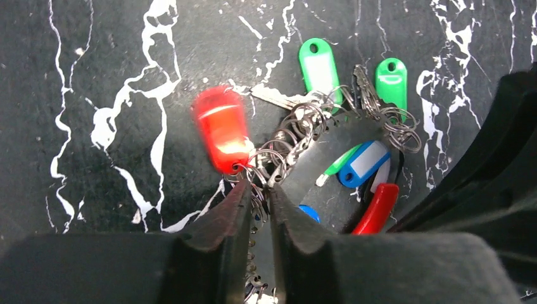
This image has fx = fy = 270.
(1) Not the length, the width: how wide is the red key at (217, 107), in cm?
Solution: 2.5 cm or so.
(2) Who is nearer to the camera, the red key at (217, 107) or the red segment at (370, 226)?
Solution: the red key
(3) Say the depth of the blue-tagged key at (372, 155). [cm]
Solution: Somewhere near 18.4 cm.
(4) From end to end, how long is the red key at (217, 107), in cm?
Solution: around 5.0 cm
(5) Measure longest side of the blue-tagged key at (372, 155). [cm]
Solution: around 4.0 cm
